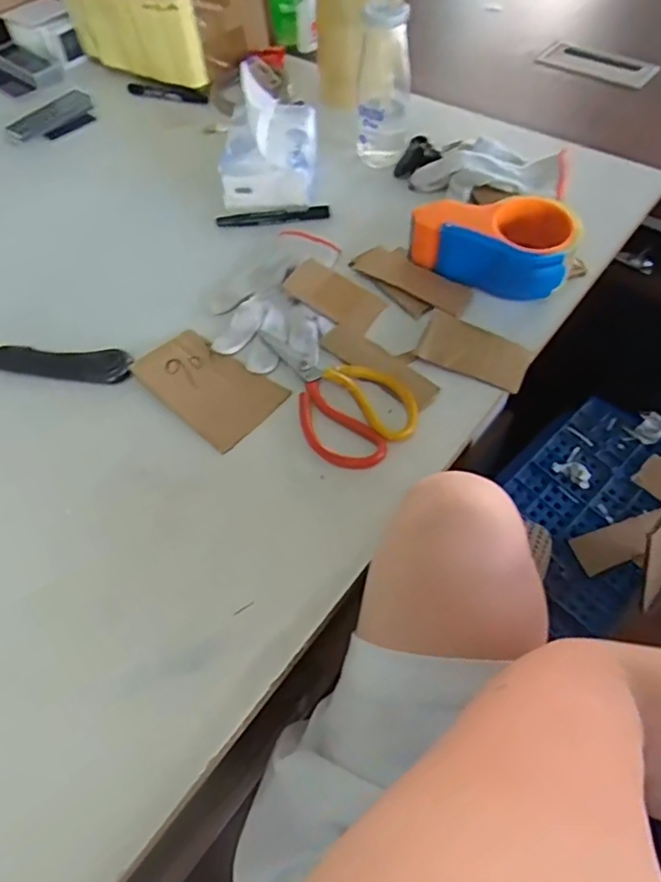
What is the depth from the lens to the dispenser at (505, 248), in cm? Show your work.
Edges: (409, 235), (580, 234)
Actual size parallel to the image plane ≈ 17.0 cm
Apparent size = √((580 - 409)² + (235 - 234)²) = 171 px
Focal length ≈ 590 px
Depth = focal length · actual size / apparent size = 590 · 17.0 / 171 = 58.7 cm
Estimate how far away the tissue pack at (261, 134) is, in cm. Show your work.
Edges: (257, 56), (228, 210)
Actual size parallel to the image plane ≈ 18.0 cm
Apparent size = √((257 - 228)² + (210 - 56)²) = 157 px
Depth = focal length · actual size / apparent size = 590 · 18.0 / 157 = 67.6 cm
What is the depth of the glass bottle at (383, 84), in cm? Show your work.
Edges: (387, 0), (380, 168)
Actual size parallel to the image plane ≈ 19.4 cm
Apparent size = √((387 - 380)² + (168 - 0)²) = 168 px
Depth = focal length · actual size / apparent size = 590 · 19.4 / 168 = 68.1 cm
